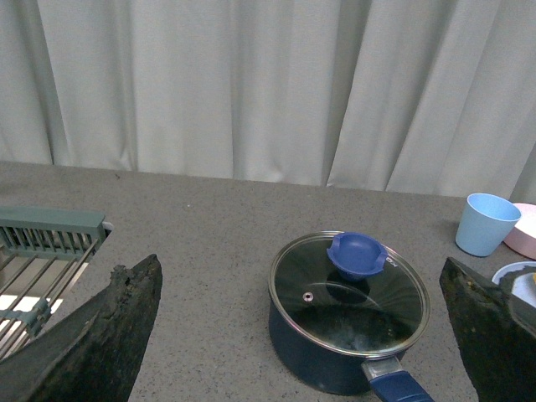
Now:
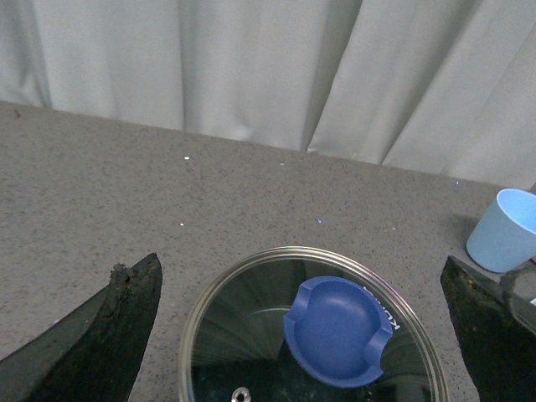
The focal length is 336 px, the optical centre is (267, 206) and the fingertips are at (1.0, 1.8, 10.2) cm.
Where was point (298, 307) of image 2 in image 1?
[334, 246]
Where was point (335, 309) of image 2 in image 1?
[354, 248]
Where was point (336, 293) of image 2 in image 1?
[354, 240]
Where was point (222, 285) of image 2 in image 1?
[287, 253]
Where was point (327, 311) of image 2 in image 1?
[350, 249]
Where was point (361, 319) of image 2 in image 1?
[369, 251]
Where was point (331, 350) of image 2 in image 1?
[355, 265]
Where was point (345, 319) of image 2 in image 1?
[361, 253]
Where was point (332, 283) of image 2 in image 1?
[351, 235]
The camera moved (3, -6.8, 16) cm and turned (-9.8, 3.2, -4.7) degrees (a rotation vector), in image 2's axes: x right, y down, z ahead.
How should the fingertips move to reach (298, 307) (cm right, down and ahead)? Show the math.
Same point in image 1: (334, 246)
Lens distortion: small
With the camera's turn undone = (334, 246) rotated by (9.8, -3.2, 4.7) degrees = (313, 193)
Disparity in y = 193 - 307 = -114 px
Pixels from centre = 193 - 206 = -13 px
Depth = (focal length * move down - pixels from centre * move ahead) / disparity = (336 * (-6.8) - (-13) * 16) / (-114) = (-2284.8 - (-208)) / (-114) = -2076.8 / (-114) = 18.2 cm
Right of the camera = (x - centre x) * depth / focal length = (298 - 267) * 18.2 / 336 = 1.7 cm
Down from the camera = (y - centre y) * depth / focal length = (307 - 206) * 18.2 / 336 = 5.5 cm
From the fingertips = (right, down, depth) - fingertips = (1.7, 5.5, 18.2) - (1.0, 1.8, 10.2) = (0.7, 3.7, 8.0) cm
Between the fingers? no
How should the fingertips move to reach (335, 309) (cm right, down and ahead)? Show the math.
Same point in image 1: (354, 248)
Lens distortion: small
With the camera's turn undone = (354, 248) rotated by (9.8, -3.2, 4.7) degrees = (332, 196)
Disparity in y = 196 - 309 = -113 px
Pixels from centre = 196 - 206 = -10 px
Depth = (focal length * move down - pixels from centre * move ahead) / disparity = (336 * (-6.8) - (-10) * 16) / (-113) = (-2284.8 - (-160)) / (-113) = -2124.8 / (-113) = 18.8 cm
Right of the camera = (x - centre x) * depth / focal length = (335 - 267) * 18.8 / 336 = 3.8 cm
Down from the camera = (y - centre y) * depth / focal length = (309 - 206) * 18.8 / 336 = 5.8 cm
From the fingertips = (right, down, depth) - fingertips = (3.8, 5.8, 18.8) - (1.0, 1.8, 10.2) = (2.8, 4.0, 8.6) cm
Between the fingers? no
